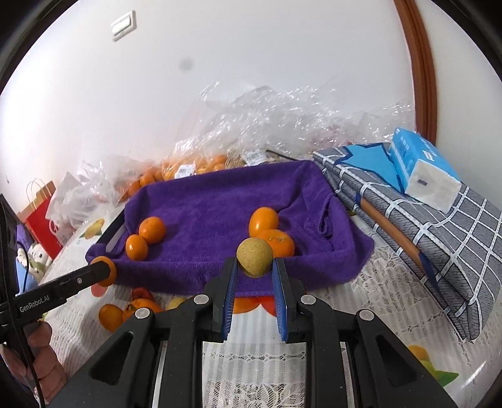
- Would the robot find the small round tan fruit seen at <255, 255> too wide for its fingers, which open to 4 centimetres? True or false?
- false
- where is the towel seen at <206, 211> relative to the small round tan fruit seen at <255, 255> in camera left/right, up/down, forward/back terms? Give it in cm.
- 7.3 centimetres left, 2.7 centimetres up, 17.5 centimetres forward
